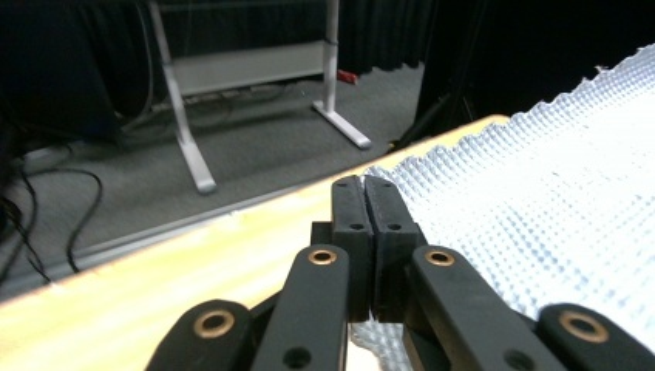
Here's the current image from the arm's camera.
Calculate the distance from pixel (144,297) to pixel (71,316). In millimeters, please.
53 millimeters.

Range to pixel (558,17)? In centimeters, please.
97.7 centimeters.

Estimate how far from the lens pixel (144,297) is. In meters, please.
0.278 meters.

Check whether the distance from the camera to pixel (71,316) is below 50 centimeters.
Yes.

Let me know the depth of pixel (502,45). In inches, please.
46.1 inches.

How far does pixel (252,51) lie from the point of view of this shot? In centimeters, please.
144.0 centimeters.

